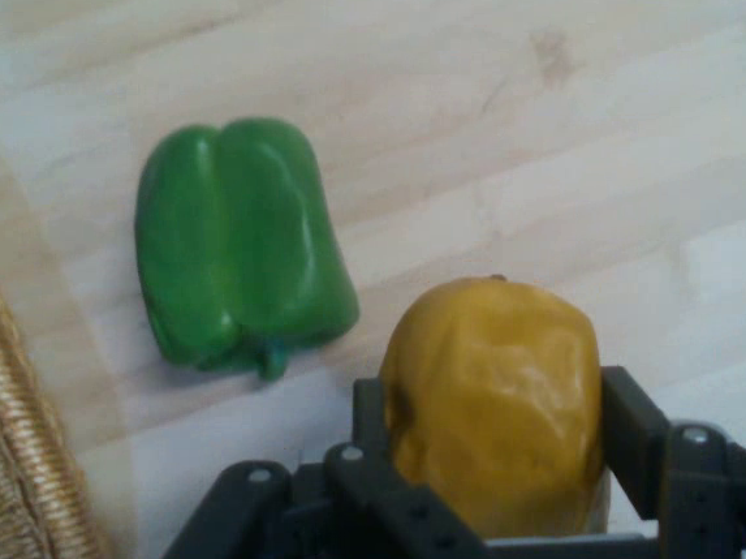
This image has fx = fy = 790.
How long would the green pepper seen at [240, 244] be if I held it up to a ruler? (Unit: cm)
8.9 cm
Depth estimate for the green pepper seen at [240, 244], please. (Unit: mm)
244 mm
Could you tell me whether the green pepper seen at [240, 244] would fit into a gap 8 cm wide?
Yes
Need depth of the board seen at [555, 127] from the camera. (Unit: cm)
29.2 cm
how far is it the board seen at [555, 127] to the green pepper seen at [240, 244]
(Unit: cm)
12.8 cm
